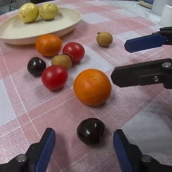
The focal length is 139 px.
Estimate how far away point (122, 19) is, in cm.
34.5
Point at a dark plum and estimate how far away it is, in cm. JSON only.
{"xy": [91, 131], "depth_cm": 11.2}
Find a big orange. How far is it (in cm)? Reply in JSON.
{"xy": [92, 87], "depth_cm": 13.3}
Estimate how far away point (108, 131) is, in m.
0.14
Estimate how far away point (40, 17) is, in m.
0.32
